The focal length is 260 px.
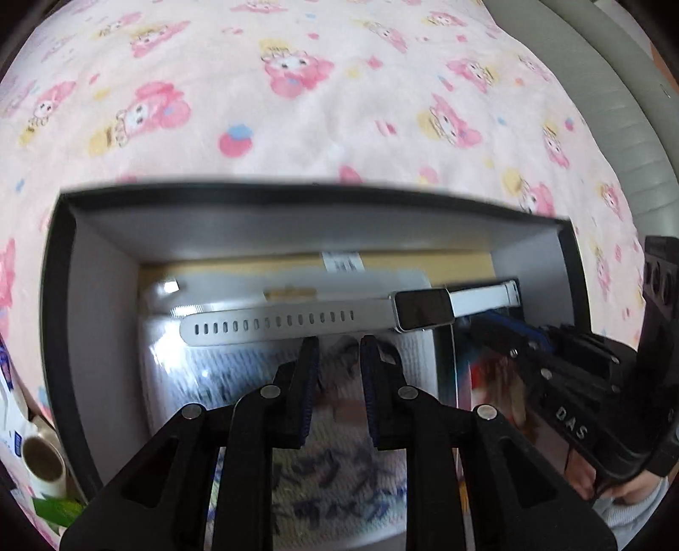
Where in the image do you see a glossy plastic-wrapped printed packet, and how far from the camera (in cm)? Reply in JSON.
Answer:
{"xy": [237, 373], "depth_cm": 11.6}

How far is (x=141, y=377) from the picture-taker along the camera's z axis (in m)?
0.103

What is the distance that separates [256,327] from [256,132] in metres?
0.148

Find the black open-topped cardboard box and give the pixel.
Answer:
(54, 296)

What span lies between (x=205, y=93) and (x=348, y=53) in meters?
0.178

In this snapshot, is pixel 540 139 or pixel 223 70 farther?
pixel 540 139

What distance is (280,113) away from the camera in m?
0.182

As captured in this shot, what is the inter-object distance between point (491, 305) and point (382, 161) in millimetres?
144

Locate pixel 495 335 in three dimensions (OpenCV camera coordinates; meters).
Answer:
(0.095, 0.034, 0.133)

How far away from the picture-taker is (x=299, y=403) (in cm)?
7.7

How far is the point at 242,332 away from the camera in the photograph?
0.387 ft

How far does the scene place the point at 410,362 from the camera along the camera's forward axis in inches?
5.64

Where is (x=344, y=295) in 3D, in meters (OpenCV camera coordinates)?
(0.004, 0.009, 0.143)

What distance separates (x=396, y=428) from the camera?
0.068m

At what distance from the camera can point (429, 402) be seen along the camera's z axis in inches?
2.87

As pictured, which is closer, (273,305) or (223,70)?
(273,305)

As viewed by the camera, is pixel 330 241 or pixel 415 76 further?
pixel 415 76

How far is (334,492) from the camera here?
0.113 meters

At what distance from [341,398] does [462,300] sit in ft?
0.323
